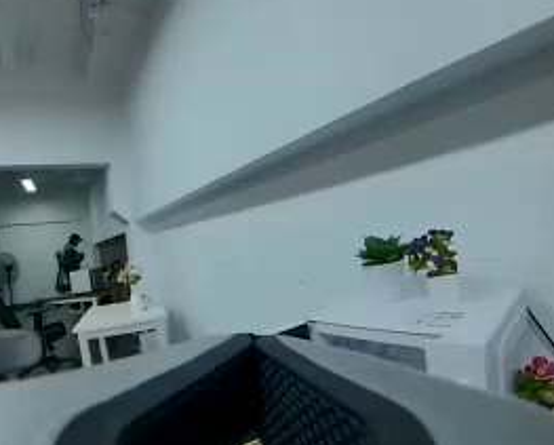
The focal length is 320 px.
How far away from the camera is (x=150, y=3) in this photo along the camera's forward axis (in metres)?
2.18

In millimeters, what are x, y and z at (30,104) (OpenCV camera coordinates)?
(-2701, -1228, 2779)

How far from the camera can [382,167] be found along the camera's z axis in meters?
0.95

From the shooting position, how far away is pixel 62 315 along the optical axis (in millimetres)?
3713

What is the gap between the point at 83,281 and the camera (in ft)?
11.50

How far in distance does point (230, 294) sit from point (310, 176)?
0.98m

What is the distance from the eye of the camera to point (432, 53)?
607mm

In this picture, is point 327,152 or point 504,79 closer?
point 504,79

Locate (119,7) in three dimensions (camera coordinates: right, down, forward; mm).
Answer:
(-1338, -1790, 2143)

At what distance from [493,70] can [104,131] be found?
362.8 centimetres

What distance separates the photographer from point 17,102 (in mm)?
2702

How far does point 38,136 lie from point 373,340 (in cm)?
368.0

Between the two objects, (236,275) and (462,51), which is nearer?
(462,51)

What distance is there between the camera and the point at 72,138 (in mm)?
3018

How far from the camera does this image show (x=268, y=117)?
1.12 meters

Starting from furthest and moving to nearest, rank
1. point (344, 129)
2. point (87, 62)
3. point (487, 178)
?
point (87, 62)
point (344, 129)
point (487, 178)

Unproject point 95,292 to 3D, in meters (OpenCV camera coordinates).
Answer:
(-2.176, 0.885, 3.538)

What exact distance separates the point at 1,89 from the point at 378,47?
12.794 ft

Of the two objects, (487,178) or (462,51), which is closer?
(462,51)

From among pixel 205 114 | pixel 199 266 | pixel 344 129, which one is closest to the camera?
pixel 344 129

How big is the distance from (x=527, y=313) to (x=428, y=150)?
1.573ft

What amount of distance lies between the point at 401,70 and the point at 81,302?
413.3cm

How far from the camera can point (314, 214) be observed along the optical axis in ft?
3.99
